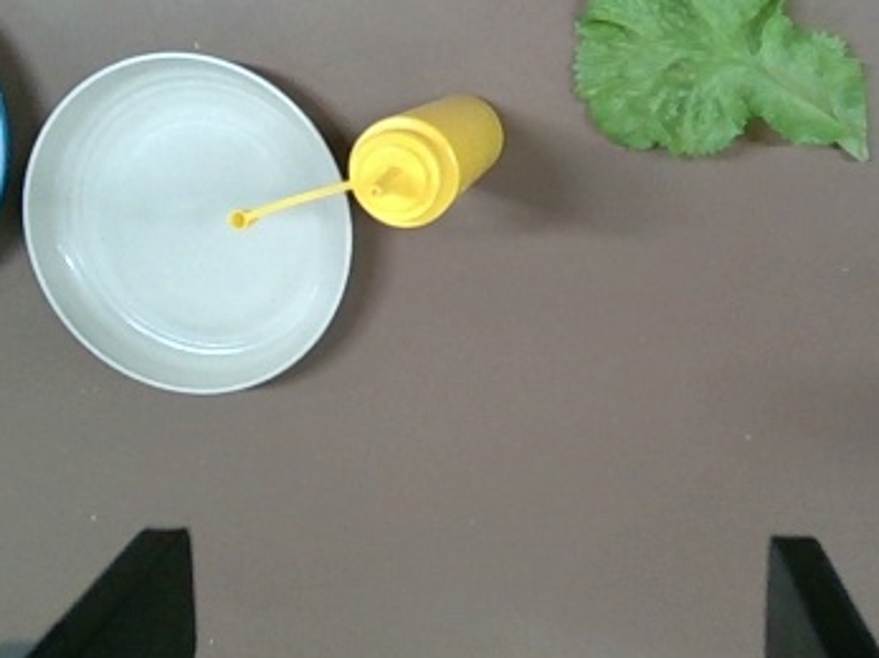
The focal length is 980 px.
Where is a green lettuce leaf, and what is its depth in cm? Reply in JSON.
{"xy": [690, 46], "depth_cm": 51.4}
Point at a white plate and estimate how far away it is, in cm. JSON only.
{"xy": [160, 145], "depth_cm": 56.8}
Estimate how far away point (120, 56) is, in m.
0.570
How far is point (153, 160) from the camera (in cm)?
57.1
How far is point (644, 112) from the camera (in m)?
0.527
